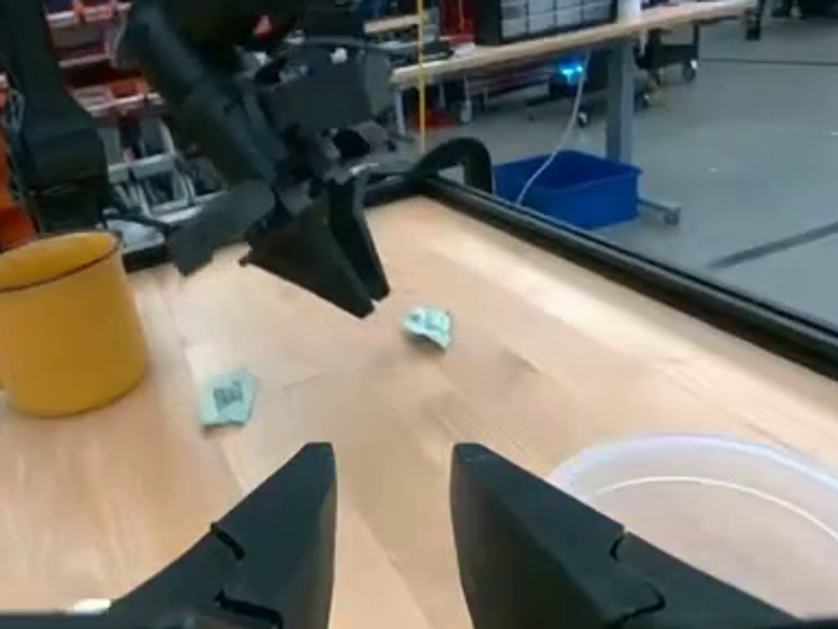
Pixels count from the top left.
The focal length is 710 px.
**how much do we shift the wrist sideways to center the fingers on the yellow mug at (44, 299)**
174 millimetres to the left

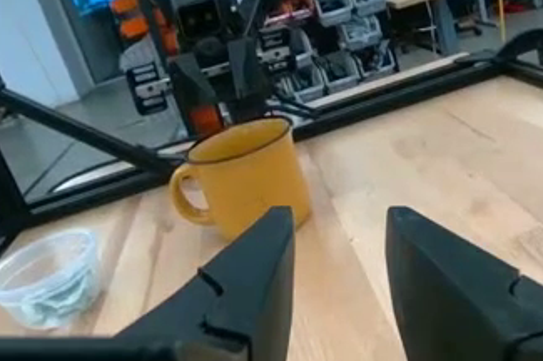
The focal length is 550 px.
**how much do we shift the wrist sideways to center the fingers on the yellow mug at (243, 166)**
47 millimetres to the left

